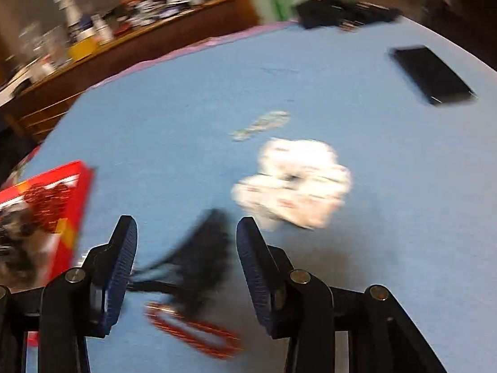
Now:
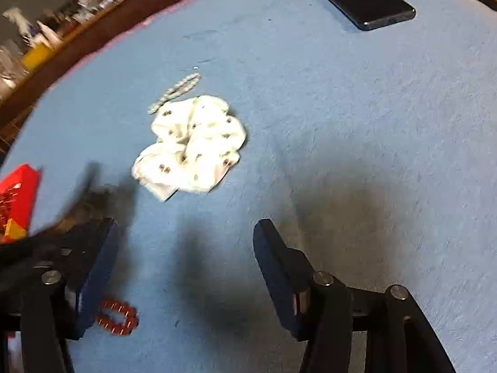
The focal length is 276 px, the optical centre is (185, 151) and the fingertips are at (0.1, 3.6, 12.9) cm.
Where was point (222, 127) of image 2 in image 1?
[333, 173]
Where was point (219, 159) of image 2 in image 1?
[329, 202]
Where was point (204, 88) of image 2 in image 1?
[292, 128]
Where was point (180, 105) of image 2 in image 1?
[293, 145]
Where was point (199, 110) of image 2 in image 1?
[311, 153]
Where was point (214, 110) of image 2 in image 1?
[326, 156]
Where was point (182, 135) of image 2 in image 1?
[293, 173]
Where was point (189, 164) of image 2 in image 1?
[300, 202]
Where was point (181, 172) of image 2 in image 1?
[293, 208]
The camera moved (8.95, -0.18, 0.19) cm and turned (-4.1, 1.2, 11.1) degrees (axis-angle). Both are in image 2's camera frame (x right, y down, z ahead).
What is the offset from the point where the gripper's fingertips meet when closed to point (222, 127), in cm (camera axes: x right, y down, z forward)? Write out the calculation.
In image 1: (333, 173)
Lens distortion: too large to triangulate
Depth ≈ 20.6 cm
Right of the camera = (x − centre x) × depth / focal length = (222 − 185) × 20.6 / 276 = 2.8 cm
Down from the camera = (y − centre y) × depth / focal length = (127 − 151) × 20.6 / 276 = -1.8 cm
Offset = (right, down, depth) − fingertips = (2.8, -1.8, 20.6) − (0.1, 3.6, 12.9) = (2.7, -5.4, 7.7) cm
Between the fingers? no
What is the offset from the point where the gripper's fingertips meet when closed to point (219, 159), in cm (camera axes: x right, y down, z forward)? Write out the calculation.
In image 1: (329, 202)
Lens distortion: too large to triangulate
Depth ≈ 19.8 cm
Right of the camera = (x − centre x) × depth / focal length = (219 − 185) × 19.8 / 276 = 2.4 cm
Down from the camera = (y − centre y) × depth / focal length = (159 − 151) × 19.8 / 276 = 0.6 cm
Offset = (right, down, depth) − fingertips = (2.4, 0.6, 19.8) − (0.1, 3.6, 12.9) = (2.3, -3.0, 6.9) cm
Between the fingers? no
